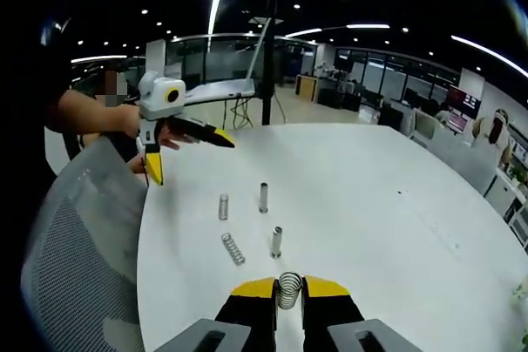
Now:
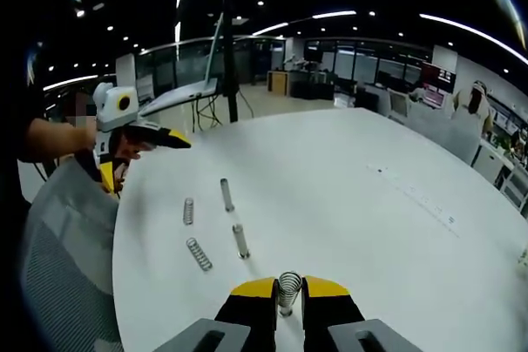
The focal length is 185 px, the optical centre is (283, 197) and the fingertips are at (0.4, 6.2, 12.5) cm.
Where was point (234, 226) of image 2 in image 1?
[276, 228]
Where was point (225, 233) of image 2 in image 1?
[258, 232]
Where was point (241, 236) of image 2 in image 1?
[279, 237]
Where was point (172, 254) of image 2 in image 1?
[205, 246]
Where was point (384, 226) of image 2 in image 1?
[398, 245]
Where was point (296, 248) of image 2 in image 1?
[321, 253]
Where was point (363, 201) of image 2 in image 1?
[383, 220]
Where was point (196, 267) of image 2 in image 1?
[229, 261]
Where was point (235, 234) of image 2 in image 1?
[274, 235]
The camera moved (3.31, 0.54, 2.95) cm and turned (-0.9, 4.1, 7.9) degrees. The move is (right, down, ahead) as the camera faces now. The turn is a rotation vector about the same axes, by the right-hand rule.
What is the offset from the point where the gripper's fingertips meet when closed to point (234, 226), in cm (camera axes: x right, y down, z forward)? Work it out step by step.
Match in image 1: (276, 228)
Lens distortion: small
Corrected for the turn = (276, 228) rotated by (0.9, -4.1, -7.9) degrees = (267, 227)
Parallax in x = 267 - 234 = 33 px
Pixels from centre = 267 - 283 = -16 px
Depth = (focal length * move right - pixels from centre * move ahead) / parallax = (185 * 3.31 - (-16) * 2.95) / 33 = (612.35 - (-47.2)) / 33 = 659.55 / 33 = 20.0 cm
Right of the camera ≈ -5.5 cm
Down from the camera ≈ 3.3 cm
From the fingertips = (right, down, depth) - fingertips = (-5.5, 3.3, 20.0) - (0.4, 6.2, 12.5) = (-5.9, -2.9, 7.5) cm
If I closed now, would that point be between the fingertips? no
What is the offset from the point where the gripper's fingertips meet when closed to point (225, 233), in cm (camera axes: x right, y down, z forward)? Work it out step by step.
Match in image 1: (258, 232)
Lens distortion: too large to triangulate
Depth by eye ≈ 25.7 cm
Right of the camera ≈ -8.6 cm
Down from the camera ≈ 5.2 cm
From the fingertips = (right, down, depth) - fingertips = (-8.6, 5.2, 25.7) - (0.4, 6.2, 12.5) = (-9.0, -1.0, 13.2) cm
If I closed now, would that point be between the fingertips? no
